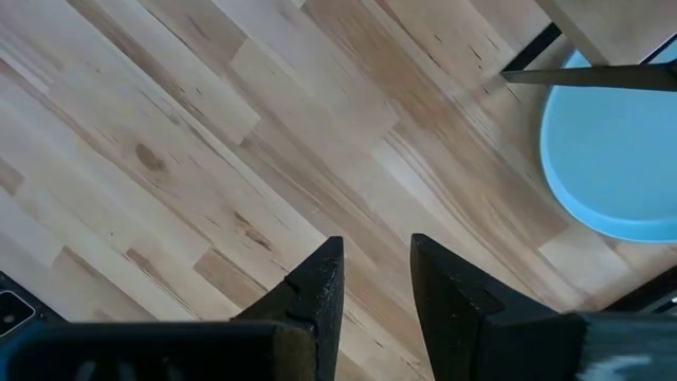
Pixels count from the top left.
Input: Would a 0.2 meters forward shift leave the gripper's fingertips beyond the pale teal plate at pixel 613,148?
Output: Yes.
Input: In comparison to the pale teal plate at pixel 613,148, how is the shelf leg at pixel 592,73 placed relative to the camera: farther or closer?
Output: closer
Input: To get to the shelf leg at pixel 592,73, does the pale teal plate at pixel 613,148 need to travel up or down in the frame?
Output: up
